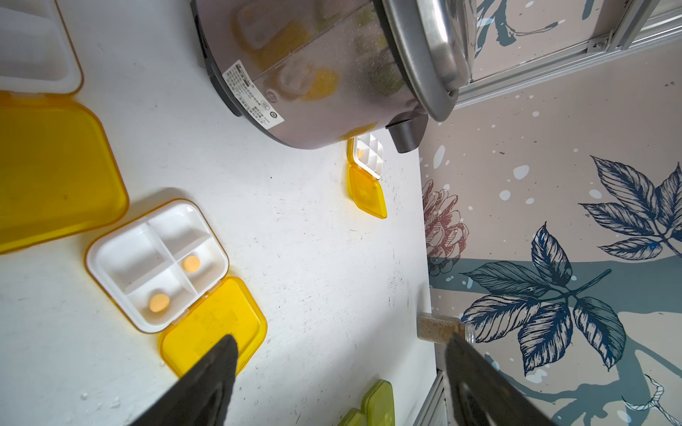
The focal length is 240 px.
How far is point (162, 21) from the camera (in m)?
0.187
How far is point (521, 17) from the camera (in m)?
0.454
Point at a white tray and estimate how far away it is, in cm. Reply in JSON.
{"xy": [133, 259], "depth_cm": 16.0}
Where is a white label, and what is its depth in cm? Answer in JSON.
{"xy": [247, 93], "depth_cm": 18.5}
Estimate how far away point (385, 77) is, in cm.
14.7
